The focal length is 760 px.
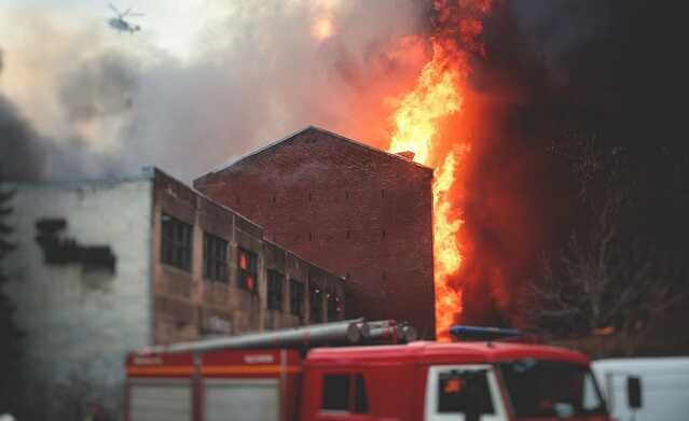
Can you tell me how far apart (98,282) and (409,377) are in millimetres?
9120

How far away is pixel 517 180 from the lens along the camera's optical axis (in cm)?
4228

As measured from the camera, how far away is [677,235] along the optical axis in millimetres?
33125

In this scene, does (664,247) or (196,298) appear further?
(664,247)

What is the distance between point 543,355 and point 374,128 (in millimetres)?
34417

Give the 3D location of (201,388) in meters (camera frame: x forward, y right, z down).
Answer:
(13.23, -2.50, 3.10)

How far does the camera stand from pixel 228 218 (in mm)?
23312

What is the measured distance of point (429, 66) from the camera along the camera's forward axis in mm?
41688

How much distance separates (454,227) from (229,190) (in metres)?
11.6

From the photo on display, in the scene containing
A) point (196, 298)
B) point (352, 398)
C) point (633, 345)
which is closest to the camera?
point (352, 398)

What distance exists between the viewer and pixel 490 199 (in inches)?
1636

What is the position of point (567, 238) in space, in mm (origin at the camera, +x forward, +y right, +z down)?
(38781, 11394, 1431)

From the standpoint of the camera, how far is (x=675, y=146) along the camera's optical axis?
36.4 meters

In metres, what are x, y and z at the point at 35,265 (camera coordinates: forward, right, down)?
(17.91, -7.29, 1.30)

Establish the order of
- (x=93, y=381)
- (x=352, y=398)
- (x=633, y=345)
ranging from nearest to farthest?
(x=352, y=398), (x=93, y=381), (x=633, y=345)

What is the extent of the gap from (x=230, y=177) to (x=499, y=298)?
600 inches

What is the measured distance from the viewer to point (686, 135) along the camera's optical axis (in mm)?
36875

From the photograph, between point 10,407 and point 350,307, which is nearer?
point 10,407

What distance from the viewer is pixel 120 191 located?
722 inches

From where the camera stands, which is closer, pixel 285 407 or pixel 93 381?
pixel 285 407

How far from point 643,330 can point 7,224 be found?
1938 cm

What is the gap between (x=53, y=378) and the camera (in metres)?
17.4

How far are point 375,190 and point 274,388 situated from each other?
24762 millimetres
